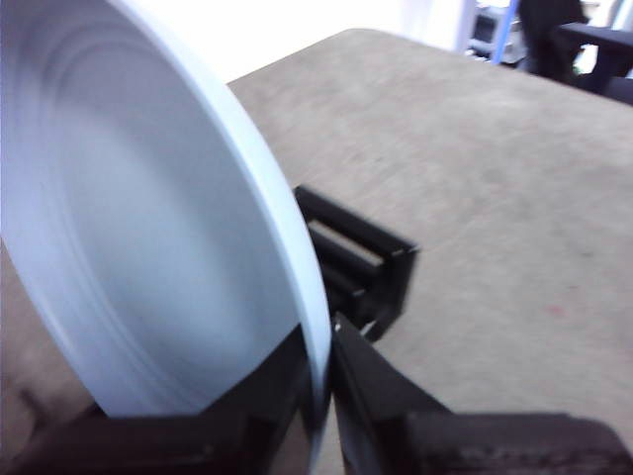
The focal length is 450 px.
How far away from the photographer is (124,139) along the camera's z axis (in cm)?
15.1

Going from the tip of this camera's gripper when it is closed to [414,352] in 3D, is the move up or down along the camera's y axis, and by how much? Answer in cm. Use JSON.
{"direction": "down", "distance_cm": 6.4}

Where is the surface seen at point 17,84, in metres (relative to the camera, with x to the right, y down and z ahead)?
(-0.110, -0.055, 0.161)

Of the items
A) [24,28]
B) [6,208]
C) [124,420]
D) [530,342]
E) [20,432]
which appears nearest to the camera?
[124,420]

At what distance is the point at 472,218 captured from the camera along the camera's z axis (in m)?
0.478

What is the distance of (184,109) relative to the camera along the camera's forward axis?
12.4 centimetres

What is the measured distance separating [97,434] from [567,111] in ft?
2.429

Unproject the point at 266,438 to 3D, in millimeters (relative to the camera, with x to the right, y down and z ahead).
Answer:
(-8, 29, 65)

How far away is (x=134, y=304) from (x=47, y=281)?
40mm

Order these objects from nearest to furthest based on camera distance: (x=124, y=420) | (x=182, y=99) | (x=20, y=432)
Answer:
1. (x=124, y=420)
2. (x=182, y=99)
3. (x=20, y=432)

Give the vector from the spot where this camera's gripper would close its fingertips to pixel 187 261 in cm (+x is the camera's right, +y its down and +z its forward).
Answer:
(-4.9, -1.9, 2.8)

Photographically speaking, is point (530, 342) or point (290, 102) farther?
point (290, 102)

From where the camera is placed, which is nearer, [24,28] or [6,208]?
[24,28]

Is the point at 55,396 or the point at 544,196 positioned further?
the point at 544,196

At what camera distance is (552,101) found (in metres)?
0.677

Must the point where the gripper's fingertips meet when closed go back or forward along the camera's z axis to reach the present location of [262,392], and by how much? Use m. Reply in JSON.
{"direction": "back", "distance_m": 0.047}

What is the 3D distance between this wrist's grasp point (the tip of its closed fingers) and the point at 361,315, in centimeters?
20.8

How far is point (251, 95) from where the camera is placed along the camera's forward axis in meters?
0.659

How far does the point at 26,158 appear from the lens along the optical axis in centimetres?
17.9

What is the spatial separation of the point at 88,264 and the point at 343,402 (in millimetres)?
145

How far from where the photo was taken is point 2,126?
172 mm

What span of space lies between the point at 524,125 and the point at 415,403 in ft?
2.057

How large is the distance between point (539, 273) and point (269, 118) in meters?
0.390

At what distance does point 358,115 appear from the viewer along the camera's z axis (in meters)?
0.629

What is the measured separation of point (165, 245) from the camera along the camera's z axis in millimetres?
163

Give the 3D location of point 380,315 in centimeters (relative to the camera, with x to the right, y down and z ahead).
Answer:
(4.4, 6.1, 35.4)

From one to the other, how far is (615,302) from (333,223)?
10.34 inches
